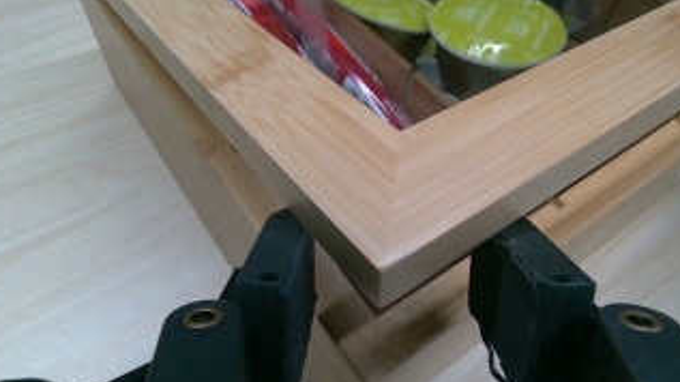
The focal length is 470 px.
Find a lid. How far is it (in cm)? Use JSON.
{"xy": [496, 26], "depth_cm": 17.8}
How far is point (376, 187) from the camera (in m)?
0.08
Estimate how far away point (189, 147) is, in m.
0.15
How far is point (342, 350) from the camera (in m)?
0.10
